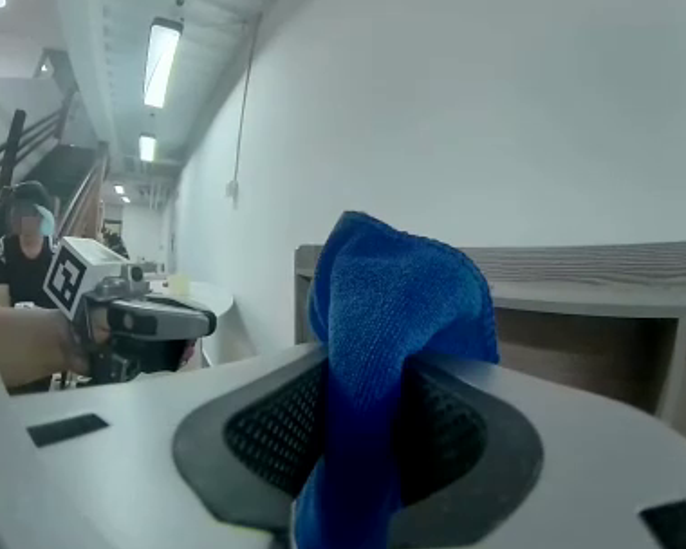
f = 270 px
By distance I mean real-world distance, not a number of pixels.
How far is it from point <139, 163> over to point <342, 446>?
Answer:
That's roughly 4968 mm.
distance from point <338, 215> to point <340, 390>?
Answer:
About 636 mm.
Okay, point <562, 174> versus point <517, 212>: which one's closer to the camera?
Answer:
Point <562, 174>.
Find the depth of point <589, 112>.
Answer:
About 241 mm from the camera.
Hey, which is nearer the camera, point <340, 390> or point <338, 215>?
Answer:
Point <340, 390> is nearer the lens.
